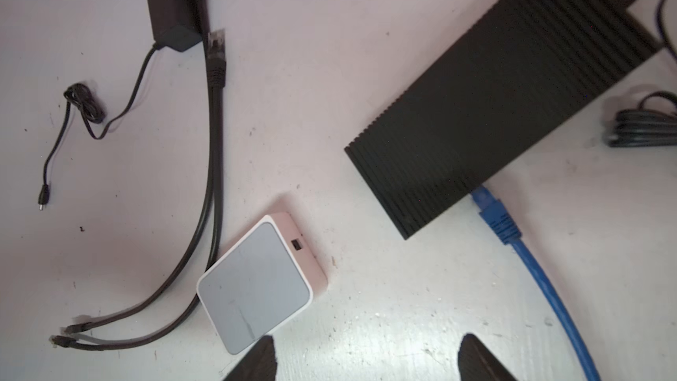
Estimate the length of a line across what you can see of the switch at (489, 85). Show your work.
Real size ≈ 6.4 cm
Edges: (456, 41), (533, 144)
Size in pixels = √((533 − 456)² + (144 − 41)²) = 129 px
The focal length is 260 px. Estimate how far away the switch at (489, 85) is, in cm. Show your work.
Distance = focal length × real size / size in pixels = 260 × 6.4 / 129 = 12.9 cm
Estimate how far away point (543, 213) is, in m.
0.153
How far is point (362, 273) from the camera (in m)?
0.196
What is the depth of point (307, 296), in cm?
18.9
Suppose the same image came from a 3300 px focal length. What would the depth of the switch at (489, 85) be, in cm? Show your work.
Distance = focal length × real size / size in pixels = 3300 × 6.4 / 129 = 163.7 cm
